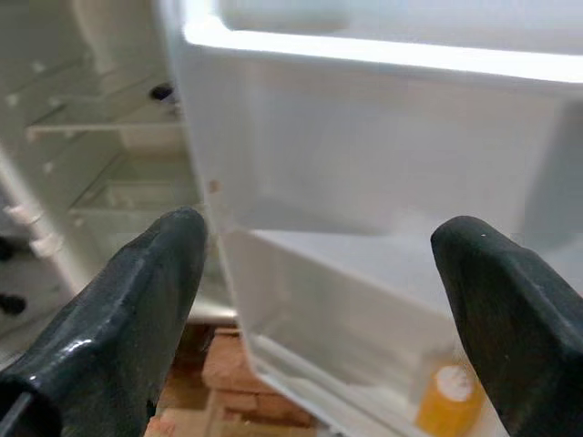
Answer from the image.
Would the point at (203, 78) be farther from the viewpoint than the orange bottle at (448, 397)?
no
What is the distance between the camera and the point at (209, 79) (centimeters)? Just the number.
34.1
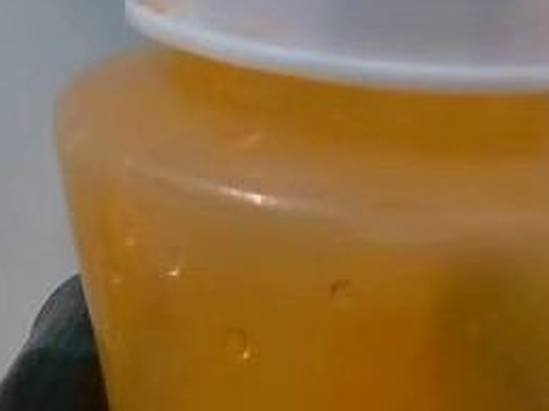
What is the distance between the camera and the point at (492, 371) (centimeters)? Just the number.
5.9
